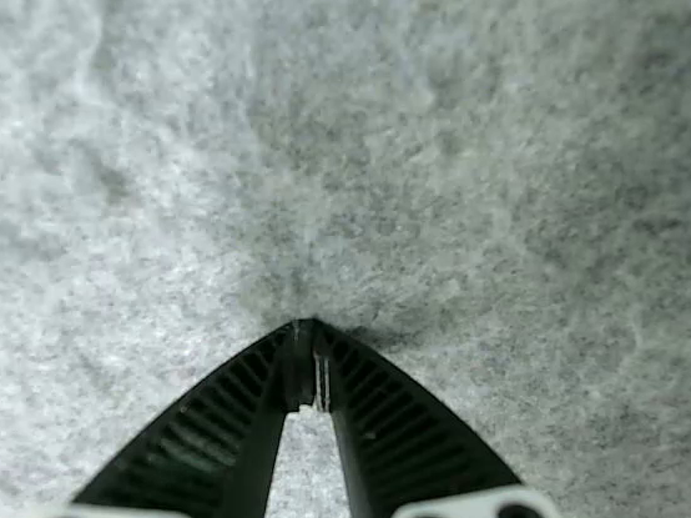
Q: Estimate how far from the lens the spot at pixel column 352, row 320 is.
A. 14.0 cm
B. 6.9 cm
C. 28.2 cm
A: A.
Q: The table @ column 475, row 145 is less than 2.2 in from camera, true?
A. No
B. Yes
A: A.
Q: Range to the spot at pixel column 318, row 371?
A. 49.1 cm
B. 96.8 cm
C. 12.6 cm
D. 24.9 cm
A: C.
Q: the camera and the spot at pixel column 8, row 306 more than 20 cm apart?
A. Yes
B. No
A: B.
